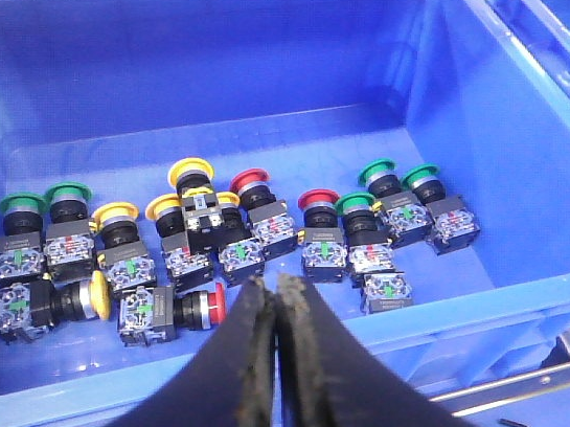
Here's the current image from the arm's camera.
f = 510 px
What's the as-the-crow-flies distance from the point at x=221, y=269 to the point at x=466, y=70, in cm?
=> 26.2 cm
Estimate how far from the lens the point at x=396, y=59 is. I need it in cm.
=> 52.1 cm
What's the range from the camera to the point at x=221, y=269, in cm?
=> 42.1 cm
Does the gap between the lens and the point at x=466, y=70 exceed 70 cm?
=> no
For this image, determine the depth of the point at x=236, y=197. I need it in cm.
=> 45.1 cm
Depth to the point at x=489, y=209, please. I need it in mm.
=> 431 mm
